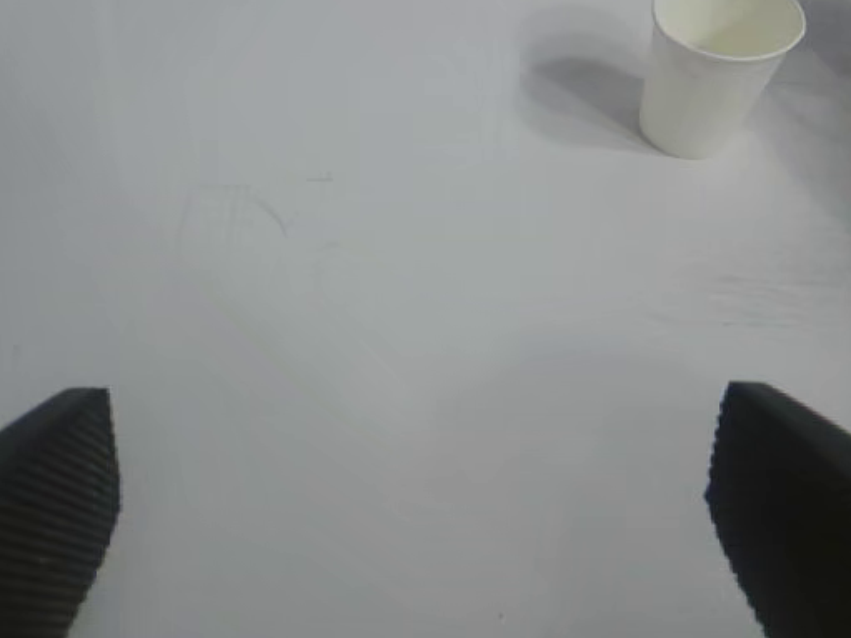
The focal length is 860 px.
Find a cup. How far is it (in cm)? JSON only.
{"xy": [725, 22], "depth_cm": 48.0}
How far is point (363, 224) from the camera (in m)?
0.462
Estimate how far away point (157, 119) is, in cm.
50.8
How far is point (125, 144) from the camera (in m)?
0.496
